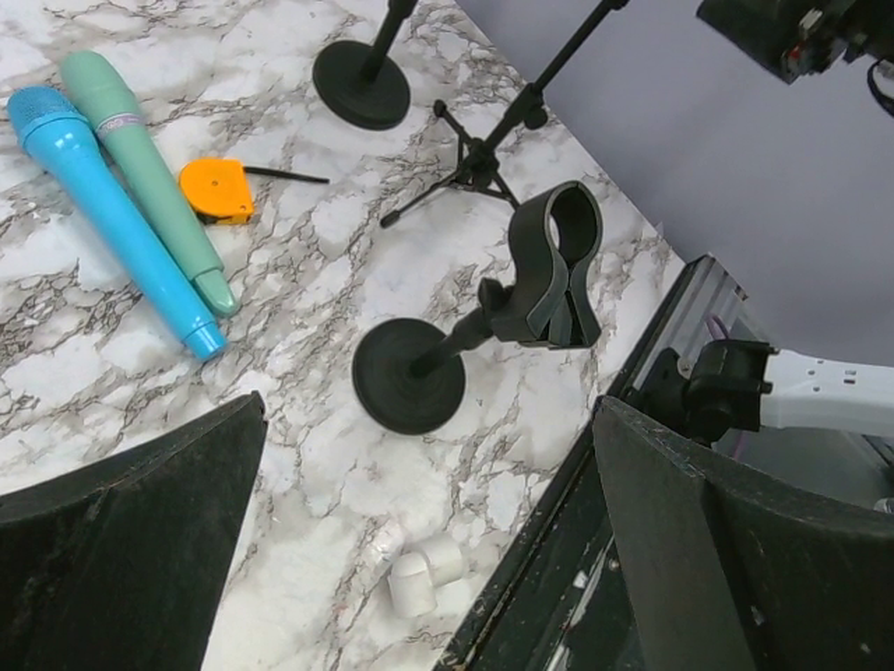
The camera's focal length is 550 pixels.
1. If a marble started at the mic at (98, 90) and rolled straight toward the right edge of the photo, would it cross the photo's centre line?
yes
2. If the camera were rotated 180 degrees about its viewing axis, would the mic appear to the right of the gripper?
yes
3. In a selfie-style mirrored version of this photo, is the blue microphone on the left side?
no
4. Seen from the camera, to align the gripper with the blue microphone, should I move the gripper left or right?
left
